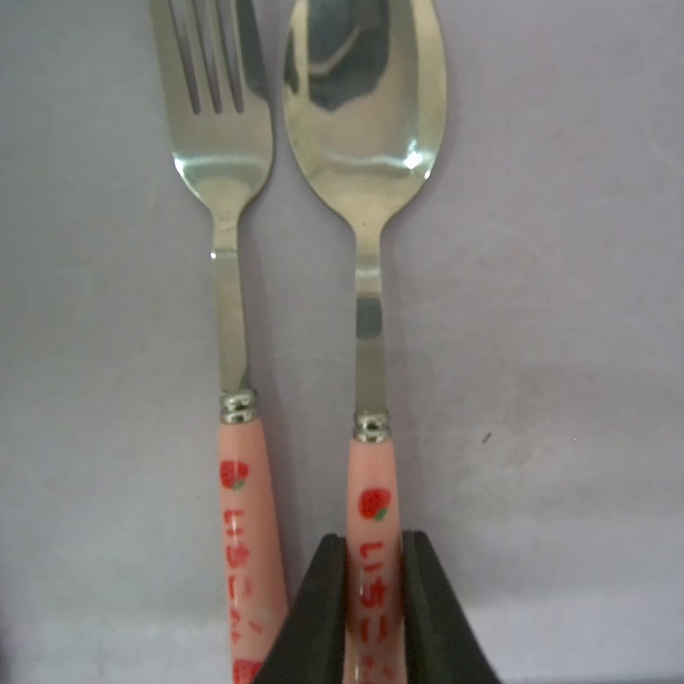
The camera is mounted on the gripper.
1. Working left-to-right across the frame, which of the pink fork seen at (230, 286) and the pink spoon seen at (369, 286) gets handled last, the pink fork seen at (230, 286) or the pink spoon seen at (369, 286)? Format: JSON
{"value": "the pink spoon"}
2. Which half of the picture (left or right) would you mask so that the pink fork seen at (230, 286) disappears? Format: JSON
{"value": "left"}
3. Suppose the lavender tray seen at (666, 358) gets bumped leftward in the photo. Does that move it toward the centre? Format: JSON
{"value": "yes"}
